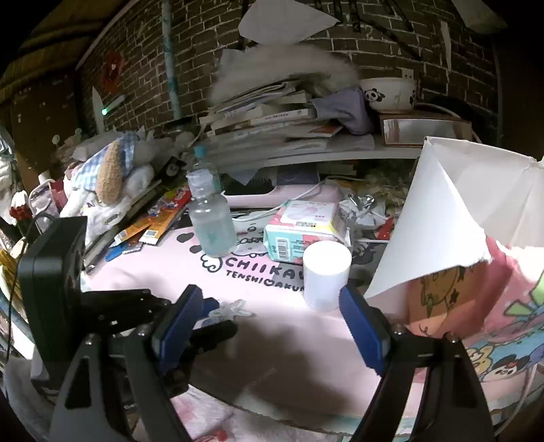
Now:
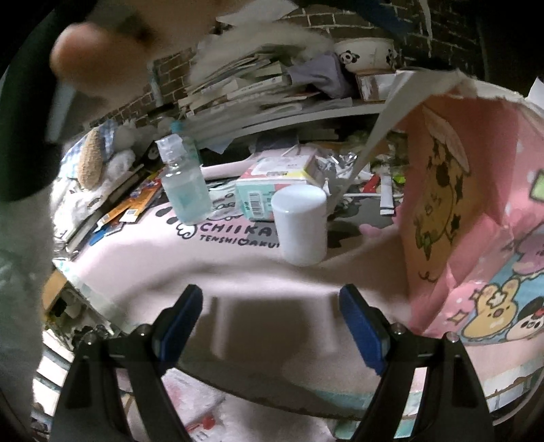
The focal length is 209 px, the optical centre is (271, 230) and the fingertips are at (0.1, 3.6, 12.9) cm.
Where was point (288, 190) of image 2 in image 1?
[319, 249]
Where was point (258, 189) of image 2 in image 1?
[286, 236]
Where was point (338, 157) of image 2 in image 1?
[357, 199]
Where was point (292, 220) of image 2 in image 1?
[321, 277]
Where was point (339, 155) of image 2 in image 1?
[357, 196]
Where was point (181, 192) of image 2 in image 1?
[209, 229]
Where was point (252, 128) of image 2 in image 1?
[276, 160]
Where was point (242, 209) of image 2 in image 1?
[269, 250]
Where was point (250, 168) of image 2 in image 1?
[279, 212]
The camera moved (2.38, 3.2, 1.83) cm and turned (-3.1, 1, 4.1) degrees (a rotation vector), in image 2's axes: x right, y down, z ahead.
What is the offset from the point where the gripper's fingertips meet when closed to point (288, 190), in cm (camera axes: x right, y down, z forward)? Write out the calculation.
Match in image 1: (319, 249)
Lens distortion: small
Corrected for the turn = (319, 249) rotated by (3.1, -1, -4.1) degrees = (316, 234)
Shift in y = 234 − 190 = 44 px
Pixels from centre = 234 − 230 = 4 px
Depth = (focal length × move down − pixels from centre × move ahead) / shift = (209 × 3.2 − 4 × 1.83) / 44 = (668.8 − 7.32) / 44 = 661.48 / 44 = 15.0 cm
Right of the camera = (x − centre x) × depth / focal length = (288 − 271) × 15.0 / 209 = 1.2 cm
Down from the camera = (y − centre y) × depth / focal length = (190 − 230) × 15.0 / 209 = -2.9 cm
Offset = (right, down, depth) − fingertips = (1.2, -2.9, 15.0) − (0.1, 3.6, 12.9) = (1.1, -6.5, 2.1) cm
Between the fingers? no
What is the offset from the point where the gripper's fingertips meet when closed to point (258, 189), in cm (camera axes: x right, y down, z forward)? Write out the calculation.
Match in image 1: (286, 236)
Lens distortion: small
Corrected for the turn = (286, 236) rotated by (3.1, -1, -4.1) degrees = (282, 224)
Shift in y = 224 − 189 = 35 px
Pixels from centre = 224 − 230 = -6 px
Depth = (focal length × move down − pixels from centre × move ahead) / shift = (209 × 3.2 − (-6) × 1.83) / 35 = (668.8 − (-10.98)) / 35 = 679.78 / 35 = 19.4 cm
Right of the camera = (x − centre x) × depth / focal length = (258 − 271) × 19.4 / 209 = -1.2 cm
Down from the camera = (y − centre y) × depth / focal length = (189 − 230) × 19.4 / 209 = -3.8 cm
Offset = (right, down, depth) − fingertips = (-1.2, -3.8, 19.4) − (0.1, 3.6, 12.9) = (-1.3, -7.4, 6.5) cm
Between the fingers? no
